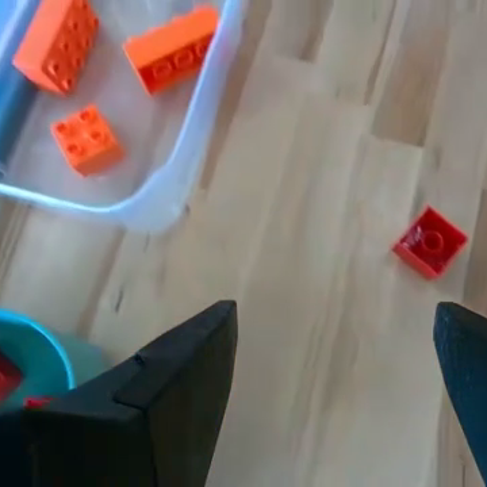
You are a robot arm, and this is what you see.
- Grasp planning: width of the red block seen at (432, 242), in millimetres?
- Just about 31 mm.
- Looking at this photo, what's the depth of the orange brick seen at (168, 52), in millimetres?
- About 278 mm from the camera.
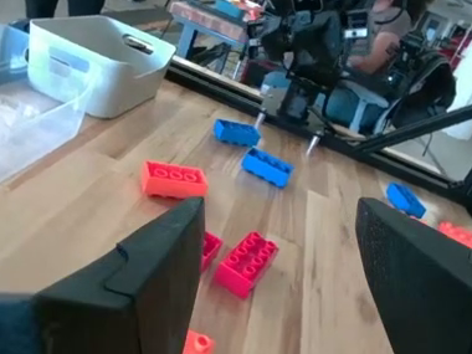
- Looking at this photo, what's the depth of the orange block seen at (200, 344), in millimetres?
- About 252 mm from the camera.
